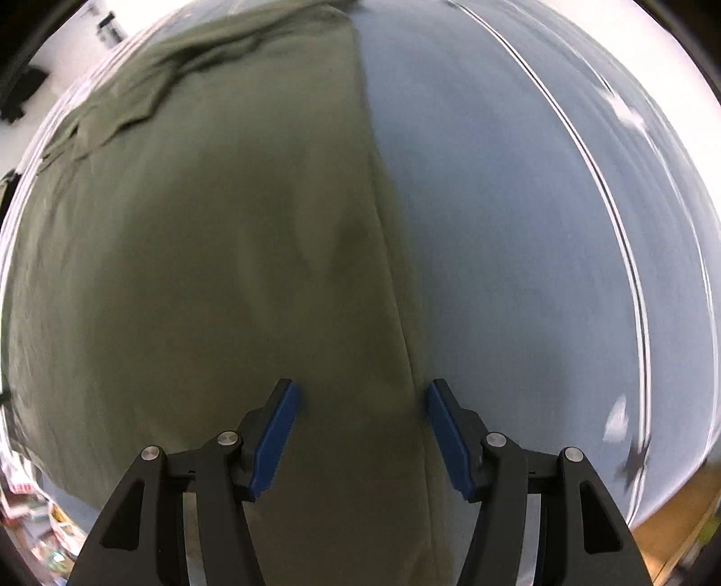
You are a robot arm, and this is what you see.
Of pixel x=316, y=484 and pixel x=148, y=243, the one nearer the lens is pixel x=316, y=484.
The scene depth at pixel x=524, y=272 is 4.5 in.
The photo places pixel x=148, y=272 at a depth of 4.6 in.
Measured from the camera, pixel x=547, y=267 is 4.4 in away.
From where the picture was taken, pixel x=204, y=301 is about 4.5 in away.
Pixel x=130, y=392 appears at a camera distance of 4.1 in.
